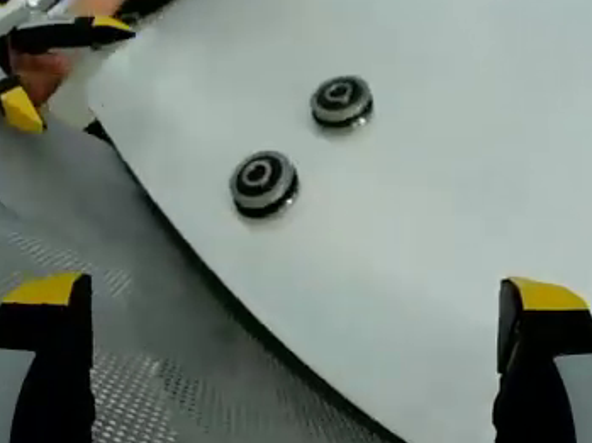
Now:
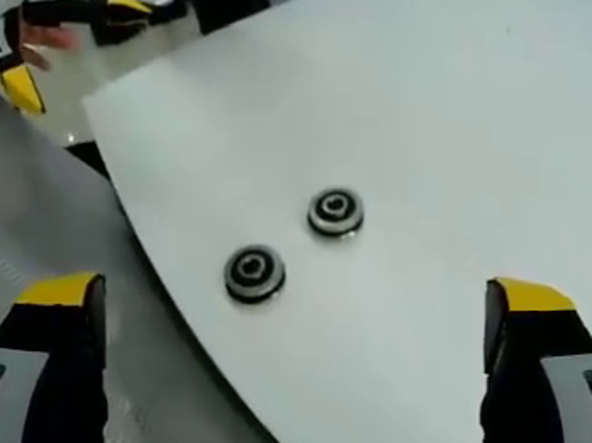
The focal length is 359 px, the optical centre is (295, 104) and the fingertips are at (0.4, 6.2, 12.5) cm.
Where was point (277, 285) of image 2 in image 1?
[288, 190]
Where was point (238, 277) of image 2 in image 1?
[244, 187]
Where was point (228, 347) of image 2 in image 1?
[242, 272]
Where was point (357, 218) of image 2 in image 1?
[364, 102]
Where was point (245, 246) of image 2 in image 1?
[249, 156]
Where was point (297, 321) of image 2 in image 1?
[310, 229]
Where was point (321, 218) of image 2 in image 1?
[325, 108]
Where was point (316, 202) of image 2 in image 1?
[318, 94]
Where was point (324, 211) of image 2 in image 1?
[328, 100]
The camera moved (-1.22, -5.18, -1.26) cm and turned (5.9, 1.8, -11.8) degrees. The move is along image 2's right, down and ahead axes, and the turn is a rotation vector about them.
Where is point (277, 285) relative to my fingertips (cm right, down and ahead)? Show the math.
In image 1: (288, 190)
Lens distortion: too large to triangulate
Depth ≈ 22.0 cm
Right of the camera ≈ -1.3 cm
Down from the camera ≈ 12.1 cm
From the fingertips = (right, down, depth) - fingertips = (-1.3, 12.1, 22.0) - (0.4, 6.2, 12.5) = (-1.7, 5.9, 9.5) cm
Between the fingers? no
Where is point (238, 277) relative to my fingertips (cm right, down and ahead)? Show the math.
In image 1: (244, 187)
Lens distortion: too large to triangulate
Depth ≈ 22.4 cm
Right of the camera ≈ -3.9 cm
Down from the camera ≈ 11.8 cm
From the fingertips = (right, down, depth) - fingertips = (-3.9, 11.8, 22.4) - (0.4, 6.2, 12.5) = (-4.3, 5.6, 9.9) cm
Between the fingers? no
